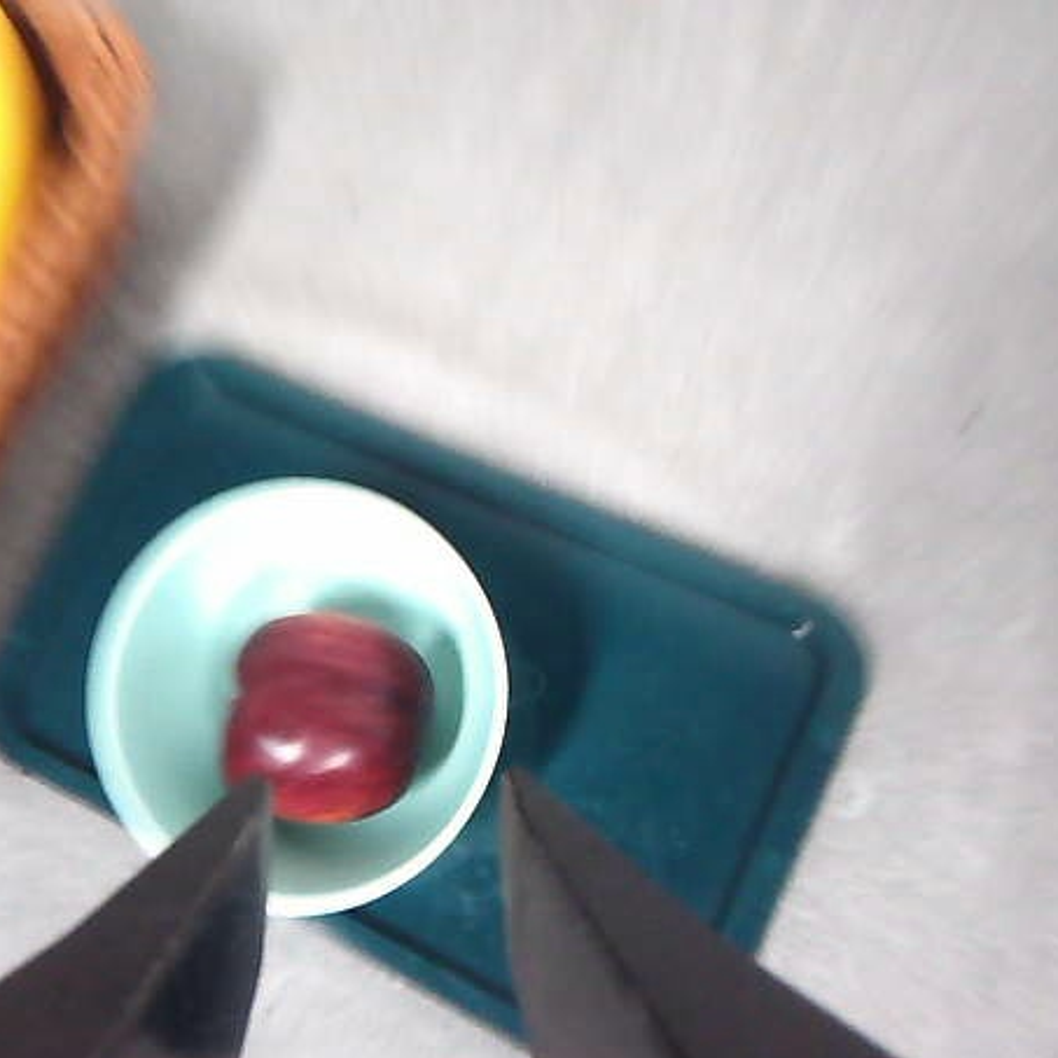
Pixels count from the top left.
Direction check: does moving the plum to the pale green bowl located at (157, 634) mean going left or right in the image? Answer: Left
left or right: which way does the dark tray located at (669, 701) go to reach the plum? Answer: Left
Quick check: is the plum too wide for fingers that open to 10 cm? (yes/no) Answer: No
